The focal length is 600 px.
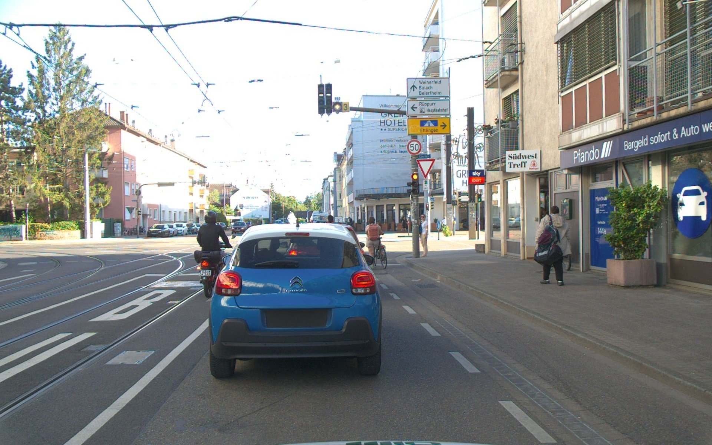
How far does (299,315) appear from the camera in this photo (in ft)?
18.0

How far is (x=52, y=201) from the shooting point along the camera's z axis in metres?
68.1

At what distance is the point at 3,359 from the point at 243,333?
3.22 meters

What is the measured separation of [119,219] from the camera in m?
67.2

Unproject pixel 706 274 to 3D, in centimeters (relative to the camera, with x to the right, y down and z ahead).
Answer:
(603, 93, 1047)

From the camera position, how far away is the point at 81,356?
6853 millimetres

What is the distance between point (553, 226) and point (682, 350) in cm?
605

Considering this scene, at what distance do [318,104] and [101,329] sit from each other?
15495 mm

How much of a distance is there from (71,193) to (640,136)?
63.7 m

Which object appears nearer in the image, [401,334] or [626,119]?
[401,334]

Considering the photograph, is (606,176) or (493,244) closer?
(606,176)

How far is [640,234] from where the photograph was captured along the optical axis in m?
11.3

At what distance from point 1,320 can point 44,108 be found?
5811cm

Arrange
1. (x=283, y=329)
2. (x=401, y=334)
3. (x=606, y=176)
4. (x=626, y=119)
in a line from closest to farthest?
(x=283, y=329) → (x=401, y=334) → (x=626, y=119) → (x=606, y=176)

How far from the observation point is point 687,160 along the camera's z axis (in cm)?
1148

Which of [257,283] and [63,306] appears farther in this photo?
[63,306]

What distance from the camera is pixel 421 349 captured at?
7.32 metres

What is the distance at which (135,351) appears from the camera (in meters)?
7.10

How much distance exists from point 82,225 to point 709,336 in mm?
61022

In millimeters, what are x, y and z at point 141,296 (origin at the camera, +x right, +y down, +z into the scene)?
(-4570, 1524, 12401)

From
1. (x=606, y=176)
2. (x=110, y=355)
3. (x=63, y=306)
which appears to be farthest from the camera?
(x=606, y=176)

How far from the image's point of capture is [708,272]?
1034 cm

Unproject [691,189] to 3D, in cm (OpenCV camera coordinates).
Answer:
(595, -51, 1082)
